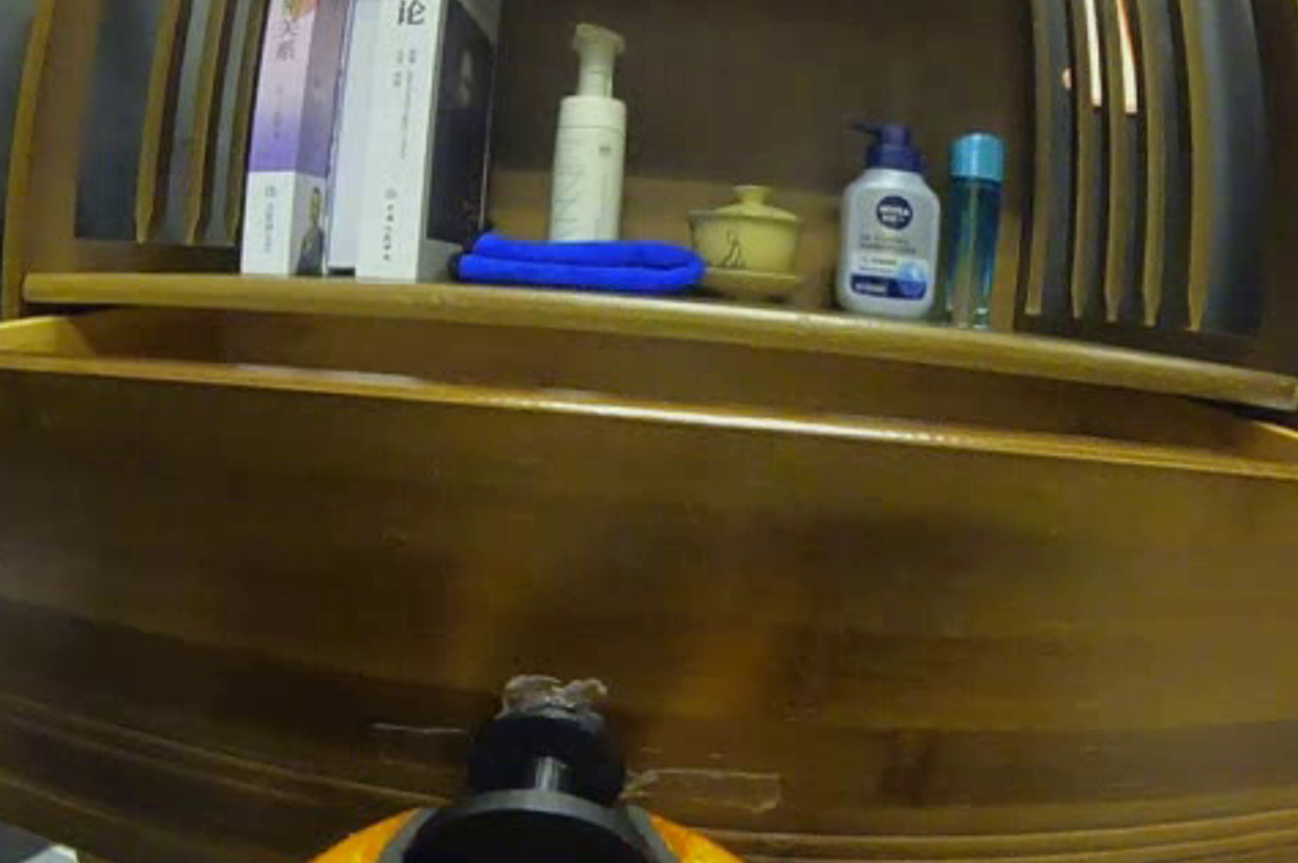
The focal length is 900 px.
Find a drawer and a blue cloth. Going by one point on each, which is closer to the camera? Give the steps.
Drawer: pixel (1086, 692), depth ~ 13.9 cm
Blue cloth: pixel (515, 263), depth ~ 46.9 cm
Comparison: 13.9 < 46.9
Closer: drawer
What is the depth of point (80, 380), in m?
0.146
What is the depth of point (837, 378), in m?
0.319
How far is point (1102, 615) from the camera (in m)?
0.134
